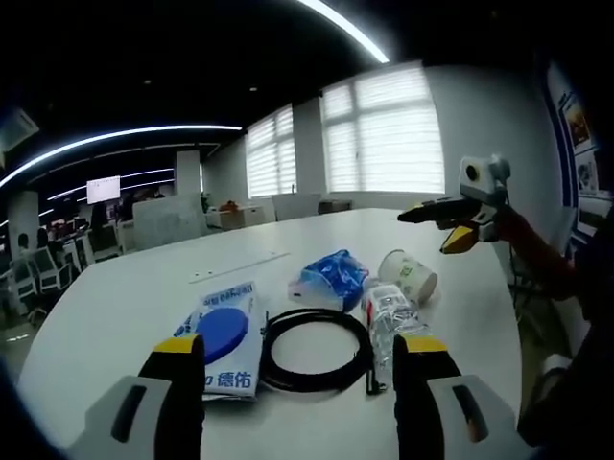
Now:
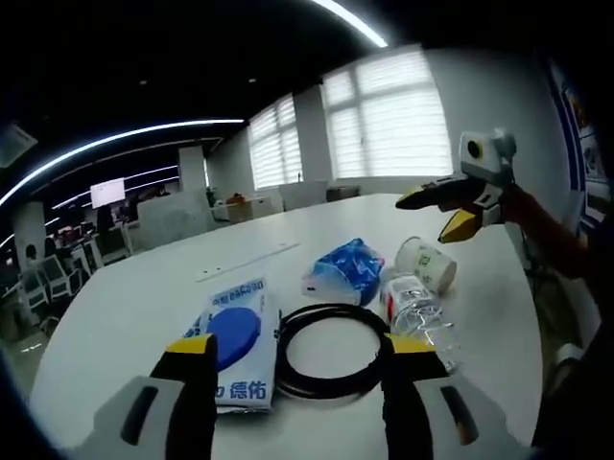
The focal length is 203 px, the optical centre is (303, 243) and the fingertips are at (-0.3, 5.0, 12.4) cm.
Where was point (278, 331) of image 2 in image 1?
[265, 329]
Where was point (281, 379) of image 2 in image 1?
[265, 374]
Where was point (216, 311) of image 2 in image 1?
[206, 311]
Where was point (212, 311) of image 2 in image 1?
[202, 311]
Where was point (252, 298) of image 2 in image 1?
[241, 300]
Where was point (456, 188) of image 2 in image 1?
[454, 207]
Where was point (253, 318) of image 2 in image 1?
[242, 318]
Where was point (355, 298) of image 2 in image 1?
[338, 304]
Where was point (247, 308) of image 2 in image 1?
[236, 308]
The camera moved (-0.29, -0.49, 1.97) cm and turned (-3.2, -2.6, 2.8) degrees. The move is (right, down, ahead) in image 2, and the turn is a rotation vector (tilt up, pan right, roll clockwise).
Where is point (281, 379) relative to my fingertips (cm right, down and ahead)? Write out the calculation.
In image 1: (265, 374)
Lens distortion: too large to triangulate
Depth ≈ 15.1 cm
Right of the camera ≈ -2.0 cm
Down from the camera ≈ 12.2 cm
From the fingertips = (right, down, depth) - fingertips = (-2.0, 12.2, 15.1) - (-0.3, 5.0, 12.4) = (-1.7, 7.2, 2.7) cm
Between the fingers? no
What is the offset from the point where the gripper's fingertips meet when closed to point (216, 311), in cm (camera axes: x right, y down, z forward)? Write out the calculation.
In image 1: (206, 311)
Lens distortion: too large to triangulate
Depth ≈ 25.8 cm
Right of the camera ≈ -12.4 cm
Down from the camera ≈ 9.7 cm
From the fingertips = (right, down, depth) - fingertips = (-12.4, 9.7, 25.8) - (-0.3, 5.0, 12.4) = (-12.1, 4.7, 13.4) cm
Between the fingers? no
